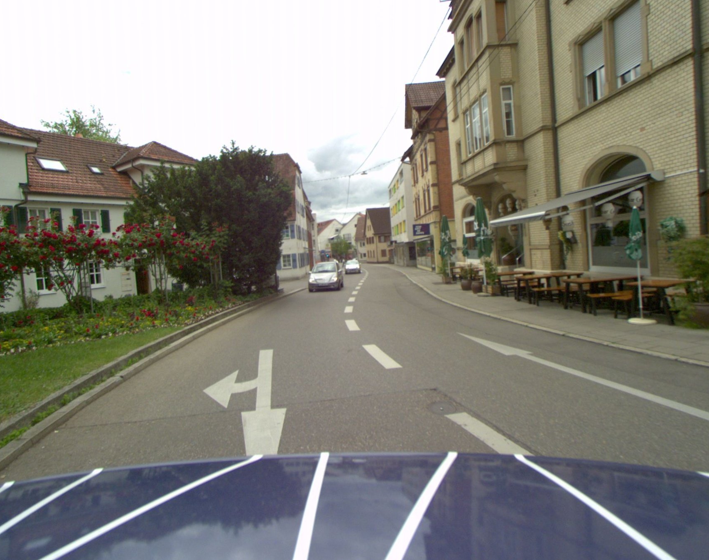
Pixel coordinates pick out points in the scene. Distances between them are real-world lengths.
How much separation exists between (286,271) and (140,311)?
24.6m

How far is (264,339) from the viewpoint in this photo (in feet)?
28.1

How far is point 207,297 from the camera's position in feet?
43.2

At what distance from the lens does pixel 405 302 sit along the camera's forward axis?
1448cm

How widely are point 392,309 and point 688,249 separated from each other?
7.36 metres

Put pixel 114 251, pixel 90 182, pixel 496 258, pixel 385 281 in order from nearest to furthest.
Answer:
1. pixel 114 251
2. pixel 496 258
3. pixel 90 182
4. pixel 385 281

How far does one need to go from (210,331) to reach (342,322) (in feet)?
11.3

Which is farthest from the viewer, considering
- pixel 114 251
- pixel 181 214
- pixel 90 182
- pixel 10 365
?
pixel 90 182

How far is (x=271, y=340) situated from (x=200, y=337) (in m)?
1.74

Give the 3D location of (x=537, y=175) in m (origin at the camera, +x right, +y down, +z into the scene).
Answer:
(5.94, -3.47, 12.88)

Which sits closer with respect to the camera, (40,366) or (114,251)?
(40,366)

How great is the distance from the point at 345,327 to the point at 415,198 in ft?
97.9

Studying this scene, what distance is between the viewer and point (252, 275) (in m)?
14.8

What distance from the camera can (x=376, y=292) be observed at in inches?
751

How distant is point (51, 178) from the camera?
56.4 feet

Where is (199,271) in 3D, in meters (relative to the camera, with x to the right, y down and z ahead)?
(-6.11, -0.34, 14.23)

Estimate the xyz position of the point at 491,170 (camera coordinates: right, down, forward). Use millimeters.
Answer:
(4669, -3808, 13421)

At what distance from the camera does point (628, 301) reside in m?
9.15

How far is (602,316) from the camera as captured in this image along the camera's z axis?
9438 mm

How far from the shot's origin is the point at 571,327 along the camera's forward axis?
844 centimetres

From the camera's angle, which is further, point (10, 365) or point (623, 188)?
point (623, 188)

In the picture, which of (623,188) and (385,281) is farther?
(385,281)

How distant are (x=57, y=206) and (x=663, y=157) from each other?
21942 mm
